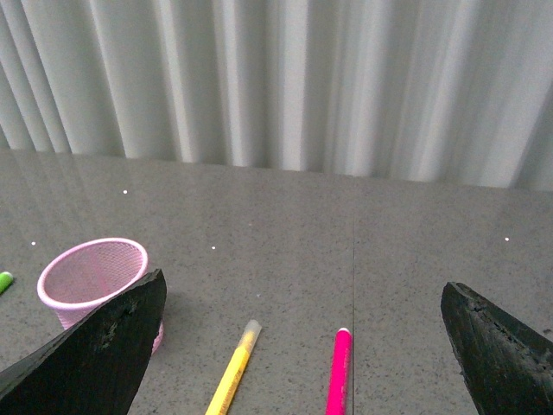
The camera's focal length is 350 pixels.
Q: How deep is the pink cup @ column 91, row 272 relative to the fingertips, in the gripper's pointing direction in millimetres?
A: Approximately 184 mm
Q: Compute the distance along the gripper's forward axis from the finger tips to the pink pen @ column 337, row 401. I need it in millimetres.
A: Approximately 95 mm
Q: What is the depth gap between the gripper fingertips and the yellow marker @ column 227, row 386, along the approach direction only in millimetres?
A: Approximately 105 mm
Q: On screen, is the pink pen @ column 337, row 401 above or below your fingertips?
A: Below
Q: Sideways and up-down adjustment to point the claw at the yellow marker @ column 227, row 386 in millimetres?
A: 51 mm left, then 211 mm down
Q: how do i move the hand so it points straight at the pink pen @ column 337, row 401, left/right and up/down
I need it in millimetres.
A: 44 mm right, then 215 mm down
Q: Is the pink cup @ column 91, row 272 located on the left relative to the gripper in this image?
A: Yep
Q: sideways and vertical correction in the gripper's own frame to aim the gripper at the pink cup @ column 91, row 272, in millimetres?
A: 190 mm left, then 150 mm down
